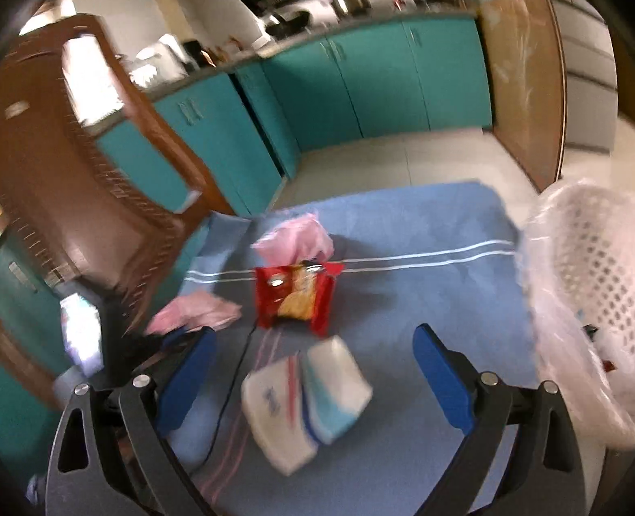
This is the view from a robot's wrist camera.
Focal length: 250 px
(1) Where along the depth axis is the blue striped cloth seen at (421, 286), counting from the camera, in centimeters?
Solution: 21.2 centimeters
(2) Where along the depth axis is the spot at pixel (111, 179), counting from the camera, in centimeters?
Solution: 22.6 centimeters
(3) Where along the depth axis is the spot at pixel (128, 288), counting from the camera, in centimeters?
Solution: 23.7 centimeters
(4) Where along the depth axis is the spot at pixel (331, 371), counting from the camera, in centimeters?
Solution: 14.6 centimeters
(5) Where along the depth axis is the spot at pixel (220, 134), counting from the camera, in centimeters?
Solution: 87.5 centimeters
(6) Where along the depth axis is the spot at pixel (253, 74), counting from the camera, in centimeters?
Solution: 103.1 centimeters
